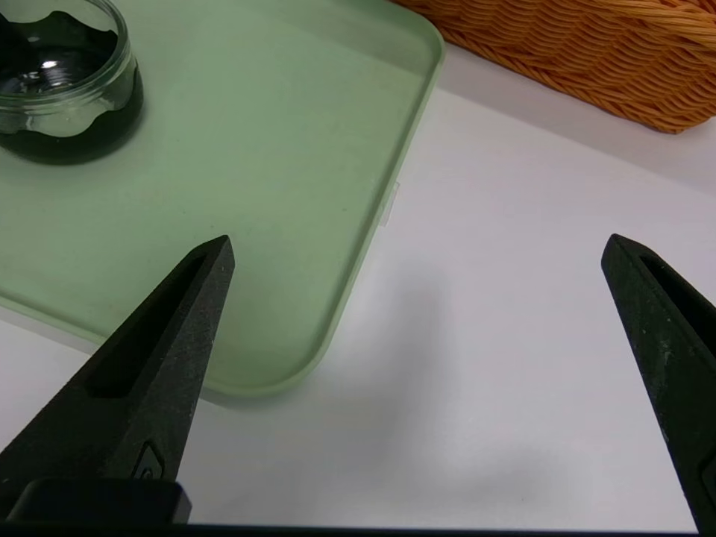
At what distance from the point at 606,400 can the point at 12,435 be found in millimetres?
254

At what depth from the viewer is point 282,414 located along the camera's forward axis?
0.203 meters

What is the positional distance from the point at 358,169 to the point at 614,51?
168 millimetres

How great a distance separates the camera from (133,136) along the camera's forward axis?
254 mm

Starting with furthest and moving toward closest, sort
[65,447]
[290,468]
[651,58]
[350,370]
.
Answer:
[651,58], [350,370], [290,468], [65,447]

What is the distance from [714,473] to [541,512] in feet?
0.490

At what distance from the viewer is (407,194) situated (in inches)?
10.52

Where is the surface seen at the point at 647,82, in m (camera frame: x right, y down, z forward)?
(0.177, -0.114, 0.290)

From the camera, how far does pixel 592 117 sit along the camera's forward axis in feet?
1.050

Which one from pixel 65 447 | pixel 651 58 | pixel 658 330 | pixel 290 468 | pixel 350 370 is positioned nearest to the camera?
pixel 65 447

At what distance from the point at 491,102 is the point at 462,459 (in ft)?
0.726

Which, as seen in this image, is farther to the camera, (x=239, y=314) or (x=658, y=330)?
(x=239, y=314)

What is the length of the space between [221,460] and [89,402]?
135mm

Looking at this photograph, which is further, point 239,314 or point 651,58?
point 651,58

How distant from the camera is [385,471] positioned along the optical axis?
7.83 inches

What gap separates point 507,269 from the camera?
9.99 inches

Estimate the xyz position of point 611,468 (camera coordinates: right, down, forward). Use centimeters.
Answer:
(11.5, 9.0, 21.3)

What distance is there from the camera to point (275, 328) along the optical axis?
219 millimetres

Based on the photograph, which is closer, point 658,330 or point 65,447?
point 65,447

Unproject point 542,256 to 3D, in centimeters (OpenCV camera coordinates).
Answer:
(10.1, -0.6, 26.1)

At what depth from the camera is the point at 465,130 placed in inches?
11.65

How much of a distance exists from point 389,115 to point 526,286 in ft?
0.419

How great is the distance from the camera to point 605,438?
0.718ft
